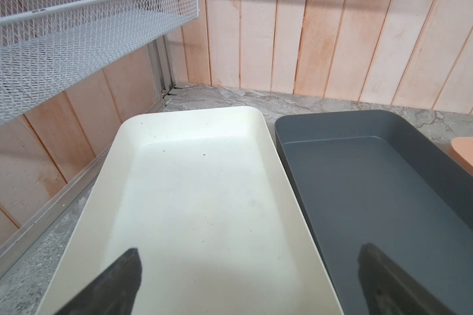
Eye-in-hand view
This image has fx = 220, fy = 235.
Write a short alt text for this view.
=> A pale tray and a dark tray next to each other by a wood-panelled wall.
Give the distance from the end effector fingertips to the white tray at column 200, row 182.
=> 17.9 cm
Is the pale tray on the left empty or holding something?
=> It's empty.
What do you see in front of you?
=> Two shallow rectangular trays, one off-white and one dark grey, lie side by side on a grey marbled surface in front of pinkish wood-plank walls, with part of a white mesh rack at the upper left.
